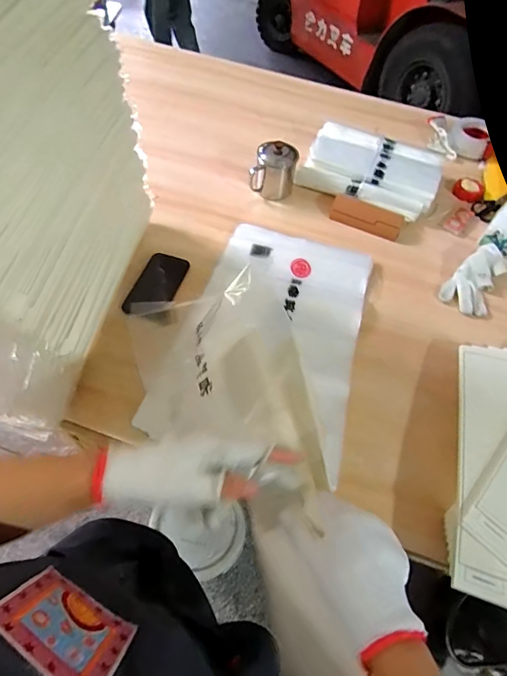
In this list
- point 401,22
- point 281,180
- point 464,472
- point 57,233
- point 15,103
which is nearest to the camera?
point 15,103

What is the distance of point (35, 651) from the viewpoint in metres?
0.234

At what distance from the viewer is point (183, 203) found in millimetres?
911

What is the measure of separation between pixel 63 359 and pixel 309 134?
2.874 feet

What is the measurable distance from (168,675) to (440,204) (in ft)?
3.283

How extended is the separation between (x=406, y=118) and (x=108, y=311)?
0.988 m

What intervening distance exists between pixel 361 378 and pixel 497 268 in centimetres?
36.7

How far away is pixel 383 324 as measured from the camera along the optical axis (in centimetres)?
74.6

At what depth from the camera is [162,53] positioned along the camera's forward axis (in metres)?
1.219

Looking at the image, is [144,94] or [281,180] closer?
[281,180]

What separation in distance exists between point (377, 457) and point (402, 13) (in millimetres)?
2463

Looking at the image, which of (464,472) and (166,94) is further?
(166,94)

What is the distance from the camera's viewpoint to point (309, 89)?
1146 millimetres

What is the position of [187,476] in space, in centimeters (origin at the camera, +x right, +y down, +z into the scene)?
(-5.3, 11.1, 32.5)

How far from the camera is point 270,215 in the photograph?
901 mm

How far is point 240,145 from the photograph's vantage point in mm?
1021

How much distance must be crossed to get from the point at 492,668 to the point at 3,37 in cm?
157.0

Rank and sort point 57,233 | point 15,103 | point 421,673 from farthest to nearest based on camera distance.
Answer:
1. point 57,233
2. point 15,103
3. point 421,673

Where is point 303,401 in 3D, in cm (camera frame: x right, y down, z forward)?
(5.4, 6.8, 43.3)

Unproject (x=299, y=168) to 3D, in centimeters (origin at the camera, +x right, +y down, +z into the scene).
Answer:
(10.6, -38.9, 92.7)

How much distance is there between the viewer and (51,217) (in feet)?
1.429

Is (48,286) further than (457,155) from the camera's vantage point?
No

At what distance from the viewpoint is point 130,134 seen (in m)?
0.615
